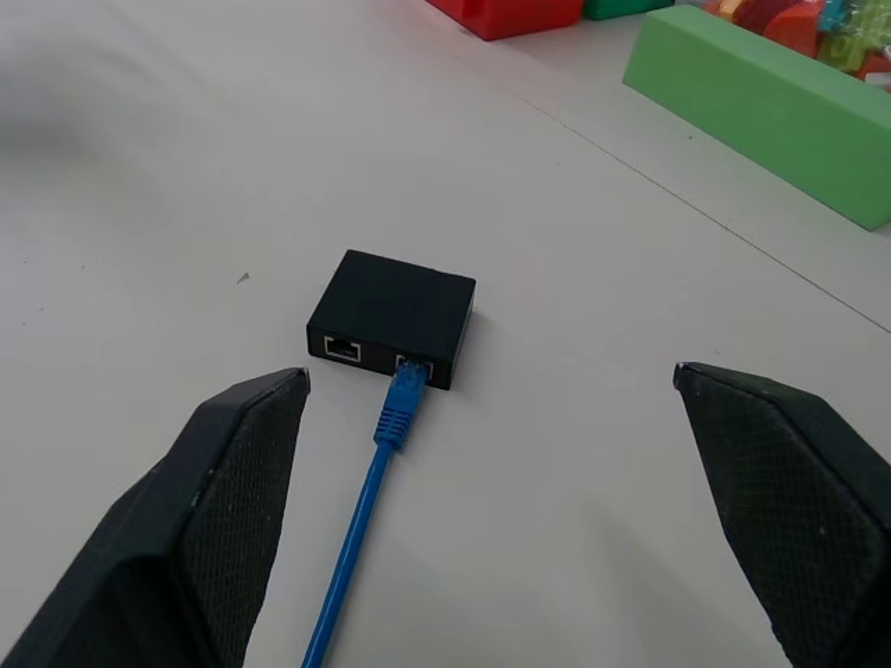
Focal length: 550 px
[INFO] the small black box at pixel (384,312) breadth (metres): 0.055
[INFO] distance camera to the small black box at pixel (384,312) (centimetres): 20.4
